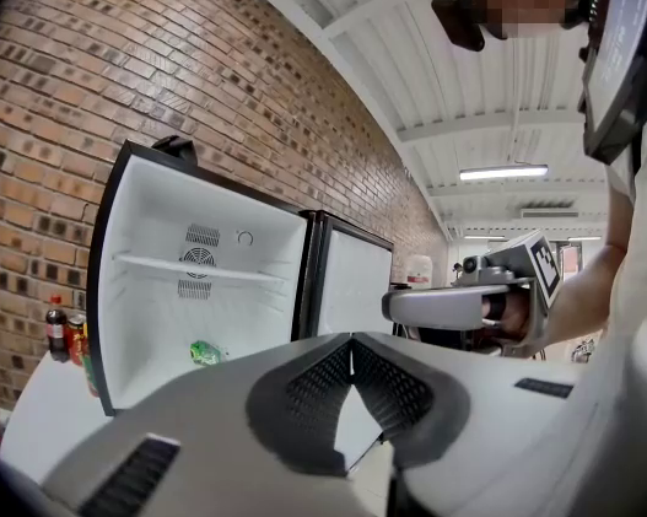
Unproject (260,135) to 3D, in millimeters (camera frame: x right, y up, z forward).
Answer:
(-275, 509, 669)

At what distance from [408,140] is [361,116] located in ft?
3.240

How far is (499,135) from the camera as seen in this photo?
134.8 cm

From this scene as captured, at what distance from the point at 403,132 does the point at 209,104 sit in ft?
7.172

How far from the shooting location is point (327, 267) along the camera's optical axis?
1.443ft

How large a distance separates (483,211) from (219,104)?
4.305m

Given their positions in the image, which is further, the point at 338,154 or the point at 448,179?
the point at 448,179

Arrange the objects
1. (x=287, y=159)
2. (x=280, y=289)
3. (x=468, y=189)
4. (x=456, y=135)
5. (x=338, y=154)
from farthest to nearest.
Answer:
(x=468, y=189) → (x=456, y=135) → (x=338, y=154) → (x=287, y=159) → (x=280, y=289)

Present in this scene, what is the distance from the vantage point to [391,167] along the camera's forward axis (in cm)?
164.1

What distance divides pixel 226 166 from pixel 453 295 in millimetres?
753

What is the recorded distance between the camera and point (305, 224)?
1.467ft

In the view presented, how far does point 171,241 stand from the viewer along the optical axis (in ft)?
1.311

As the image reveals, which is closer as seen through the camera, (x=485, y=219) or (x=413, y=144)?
(x=413, y=144)

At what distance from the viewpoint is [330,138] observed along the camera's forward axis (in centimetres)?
97.1

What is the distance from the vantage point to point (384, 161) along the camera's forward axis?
1519 mm

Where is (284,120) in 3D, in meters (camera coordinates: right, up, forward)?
(-0.200, 0.641, 0.733)

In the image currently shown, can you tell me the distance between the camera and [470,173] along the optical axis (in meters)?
1.815

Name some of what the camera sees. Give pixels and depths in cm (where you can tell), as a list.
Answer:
- single shelf [199,269]: 33.4 cm
- white table [43,416]
- fridge [185,214]: 41.5 cm
- brick wall [124,66]
